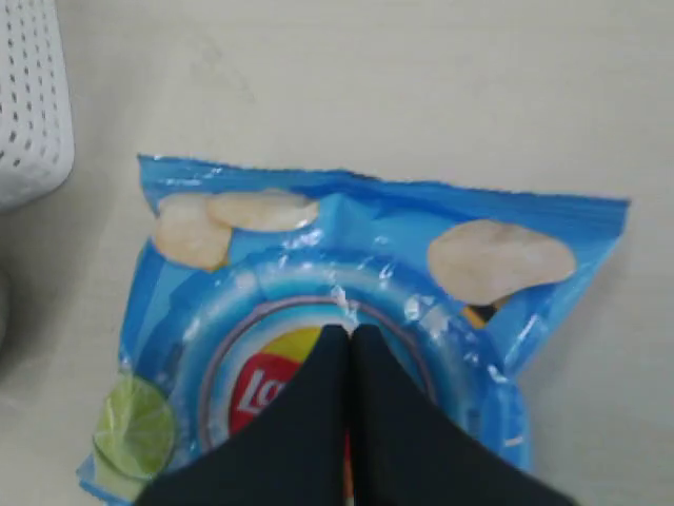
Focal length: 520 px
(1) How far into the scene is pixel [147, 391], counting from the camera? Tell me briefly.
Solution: It's roughly 13.1 centimetres from the lens.
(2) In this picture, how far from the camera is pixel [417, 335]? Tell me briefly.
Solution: Estimated at 12.4 centimetres.
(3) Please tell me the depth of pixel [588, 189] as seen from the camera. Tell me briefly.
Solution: Around 16.9 centimetres.
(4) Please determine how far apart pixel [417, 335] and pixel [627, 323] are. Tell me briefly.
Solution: I get 7.5 centimetres.
